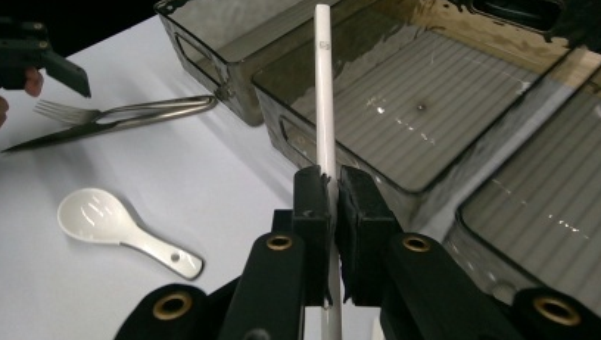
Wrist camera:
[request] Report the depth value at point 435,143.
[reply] 11.0 inches
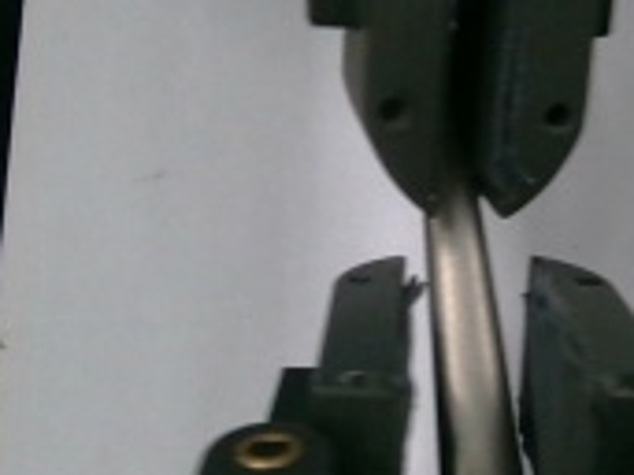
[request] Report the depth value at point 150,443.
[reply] 6.0 inches
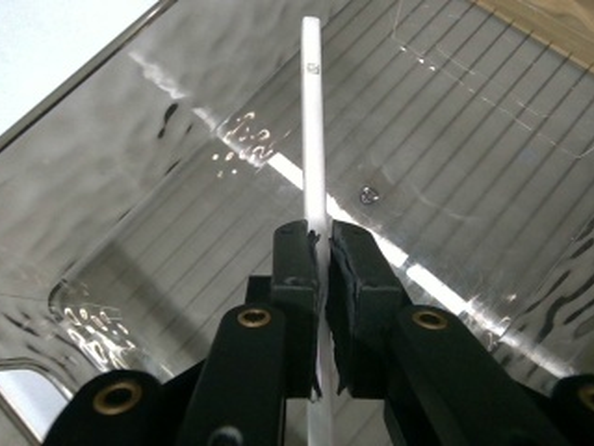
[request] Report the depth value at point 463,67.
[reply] 7.6 inches
